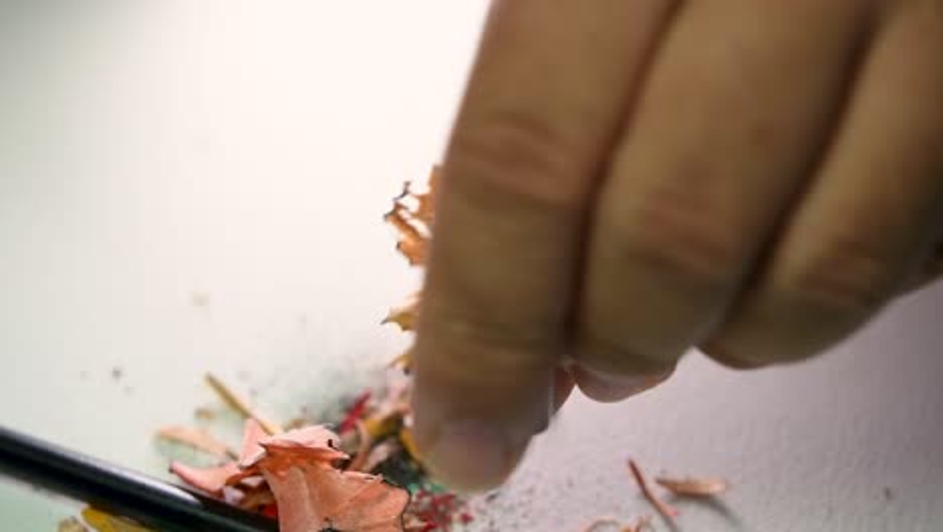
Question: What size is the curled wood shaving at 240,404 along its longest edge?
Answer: close to 0.5 in

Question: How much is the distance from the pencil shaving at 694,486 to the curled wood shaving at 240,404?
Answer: ~2.6 in

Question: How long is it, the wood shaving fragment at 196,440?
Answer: around 0.4 in

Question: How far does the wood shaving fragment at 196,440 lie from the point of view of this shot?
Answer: 9.4 in from the camera.

